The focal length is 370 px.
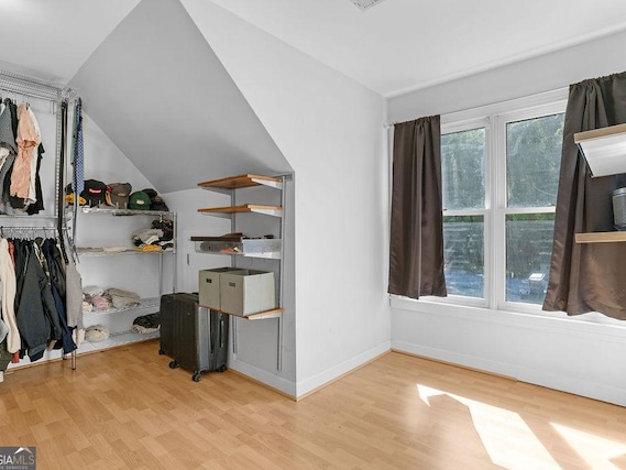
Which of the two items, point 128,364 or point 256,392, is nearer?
point 256,392

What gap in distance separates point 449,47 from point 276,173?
5.29 ft

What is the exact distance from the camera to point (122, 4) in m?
2.28

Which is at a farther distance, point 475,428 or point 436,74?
point 436,74

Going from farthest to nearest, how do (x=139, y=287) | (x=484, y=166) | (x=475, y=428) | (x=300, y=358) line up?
(x=139, y=287), (x=484, y=166), (x=300, y=358), (x=475, y=428)

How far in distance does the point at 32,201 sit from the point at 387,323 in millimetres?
3367

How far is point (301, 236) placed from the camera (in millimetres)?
2792

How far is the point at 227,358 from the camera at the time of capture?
10.5 feet

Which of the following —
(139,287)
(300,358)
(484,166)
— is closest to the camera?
(300,358)

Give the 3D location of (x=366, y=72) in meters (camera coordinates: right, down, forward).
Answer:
(0.47, -1.42, 3.20)

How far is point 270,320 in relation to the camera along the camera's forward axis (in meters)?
2.90

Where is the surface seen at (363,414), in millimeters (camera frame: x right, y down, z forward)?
(336, 1190, 2441)

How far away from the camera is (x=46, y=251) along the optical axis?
312cm

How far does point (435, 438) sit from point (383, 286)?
1686 mm

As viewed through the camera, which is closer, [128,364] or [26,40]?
[26,40]

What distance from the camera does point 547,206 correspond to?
114 inches

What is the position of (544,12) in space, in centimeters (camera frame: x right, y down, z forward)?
(147, -141, 232)

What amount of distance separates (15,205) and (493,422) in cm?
388

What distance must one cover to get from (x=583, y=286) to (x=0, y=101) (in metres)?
4.67

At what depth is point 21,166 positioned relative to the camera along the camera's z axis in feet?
9.83

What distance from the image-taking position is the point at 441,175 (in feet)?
11.1

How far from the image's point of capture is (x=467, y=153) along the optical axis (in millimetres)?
3344

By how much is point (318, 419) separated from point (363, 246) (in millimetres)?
1586
